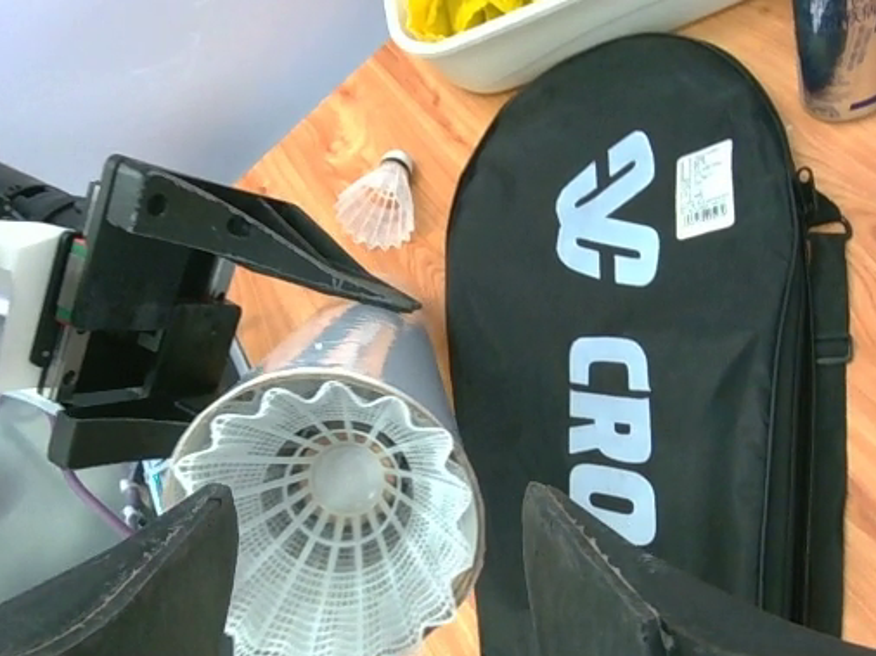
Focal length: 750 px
Comparing the blue-silver can @ x=864, y=51 with the white shuttlecock @ x=374, y=203, the object at greater depth is the white shuttlecock.
The straight-line distance between the white shuttlecock @ x=374, y=203 and the blue-silver can @ x=864, y=51 is 33.2 cm.
Edge to edge, the white shuttlecock @ x=374, y=203 spans 6.0 cm.
